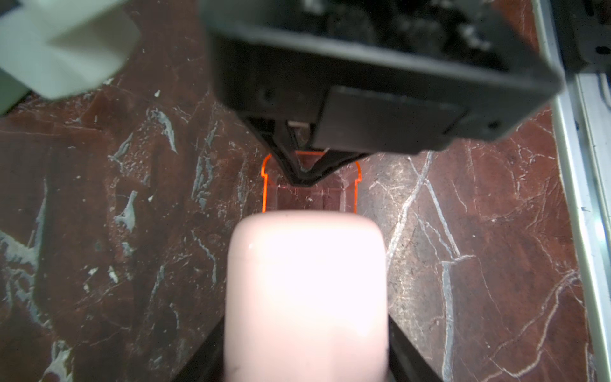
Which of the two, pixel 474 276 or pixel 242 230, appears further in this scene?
pixel 474 276

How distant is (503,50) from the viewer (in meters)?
0.041

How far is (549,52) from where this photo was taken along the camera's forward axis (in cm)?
16.7

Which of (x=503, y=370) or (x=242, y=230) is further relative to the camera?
(x=503, y=370)

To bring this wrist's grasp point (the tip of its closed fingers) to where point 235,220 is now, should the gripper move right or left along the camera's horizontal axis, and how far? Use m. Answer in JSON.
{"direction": "left", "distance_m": 0.048}

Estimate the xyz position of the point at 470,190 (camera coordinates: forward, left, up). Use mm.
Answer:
(150, -116, -1)

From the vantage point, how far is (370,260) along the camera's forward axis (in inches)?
2.71

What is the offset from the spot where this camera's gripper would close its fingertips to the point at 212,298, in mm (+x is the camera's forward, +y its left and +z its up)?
(44, 60, -16)

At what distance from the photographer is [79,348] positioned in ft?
0.442

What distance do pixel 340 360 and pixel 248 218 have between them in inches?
1.94

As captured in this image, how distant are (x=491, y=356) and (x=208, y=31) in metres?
0.204

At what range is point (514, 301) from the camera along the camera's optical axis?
0.455 feet

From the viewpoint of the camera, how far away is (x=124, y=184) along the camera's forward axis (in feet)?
0.496

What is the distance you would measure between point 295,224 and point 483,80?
5.5 centimetres

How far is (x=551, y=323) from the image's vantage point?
0.136 metres

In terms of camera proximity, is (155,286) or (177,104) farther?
(177,104)

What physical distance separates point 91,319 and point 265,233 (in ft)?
0.513

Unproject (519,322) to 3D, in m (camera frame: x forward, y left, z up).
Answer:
(0.136, -0.137, -0.080)

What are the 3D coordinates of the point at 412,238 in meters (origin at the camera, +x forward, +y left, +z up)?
(0.145, -0.073, -0.031)

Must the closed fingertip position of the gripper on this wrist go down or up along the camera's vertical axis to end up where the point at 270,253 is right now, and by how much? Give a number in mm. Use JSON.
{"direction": "up", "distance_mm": 32}

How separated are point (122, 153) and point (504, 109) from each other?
206mm

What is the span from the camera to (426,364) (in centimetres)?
6.2

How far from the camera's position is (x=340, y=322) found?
0.210ft

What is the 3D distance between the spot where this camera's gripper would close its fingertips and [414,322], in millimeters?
86

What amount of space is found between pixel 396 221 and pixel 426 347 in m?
0.075
